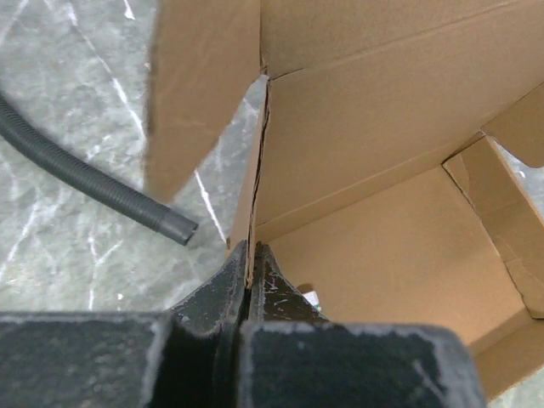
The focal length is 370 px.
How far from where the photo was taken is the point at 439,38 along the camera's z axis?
0.136 meters

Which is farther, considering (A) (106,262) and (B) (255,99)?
(B) (255,99)

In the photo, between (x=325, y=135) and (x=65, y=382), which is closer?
(x=65, y=382)

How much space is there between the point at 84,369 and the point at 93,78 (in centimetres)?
40.7

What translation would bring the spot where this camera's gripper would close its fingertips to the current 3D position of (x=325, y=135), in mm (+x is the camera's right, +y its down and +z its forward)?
(31, -50, 21)

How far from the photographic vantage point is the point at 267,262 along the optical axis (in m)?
0.120

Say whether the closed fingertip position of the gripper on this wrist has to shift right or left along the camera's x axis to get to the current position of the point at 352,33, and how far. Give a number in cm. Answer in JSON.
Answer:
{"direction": "right", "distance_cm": 3.0}

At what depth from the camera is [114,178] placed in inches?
13.53

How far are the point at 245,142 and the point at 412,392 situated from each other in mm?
355

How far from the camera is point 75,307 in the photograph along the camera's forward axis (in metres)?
0.304

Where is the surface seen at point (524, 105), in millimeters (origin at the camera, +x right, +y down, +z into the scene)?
(195, -76, 282)

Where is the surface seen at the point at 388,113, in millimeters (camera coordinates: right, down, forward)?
(58, -45, 181)

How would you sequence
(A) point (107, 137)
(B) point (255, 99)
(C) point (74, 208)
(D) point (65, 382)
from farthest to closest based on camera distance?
(B) point (255, 99) > (A) point (107, 137) > (C) point (74, 208) > (D) point (65, 382)

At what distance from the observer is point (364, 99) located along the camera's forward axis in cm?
15.4

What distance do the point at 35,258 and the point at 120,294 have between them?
0.260 ft

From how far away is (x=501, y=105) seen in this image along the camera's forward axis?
27.7 centimetres

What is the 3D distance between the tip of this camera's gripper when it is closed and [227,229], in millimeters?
197

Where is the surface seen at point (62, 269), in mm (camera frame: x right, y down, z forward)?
(-180, 56, 312)

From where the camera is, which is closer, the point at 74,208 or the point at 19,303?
the point at 19,303

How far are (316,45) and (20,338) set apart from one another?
0.099 metres

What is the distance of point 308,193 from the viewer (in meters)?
0.253

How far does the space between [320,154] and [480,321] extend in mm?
269

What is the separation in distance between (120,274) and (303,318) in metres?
0.278

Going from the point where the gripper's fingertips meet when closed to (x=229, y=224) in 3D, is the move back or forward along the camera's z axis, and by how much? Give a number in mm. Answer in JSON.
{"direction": "forward", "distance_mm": 196}

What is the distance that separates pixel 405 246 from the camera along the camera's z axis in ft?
1.171

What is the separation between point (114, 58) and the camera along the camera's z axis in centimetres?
38.5

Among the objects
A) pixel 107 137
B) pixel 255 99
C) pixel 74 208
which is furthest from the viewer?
pixel 255 99
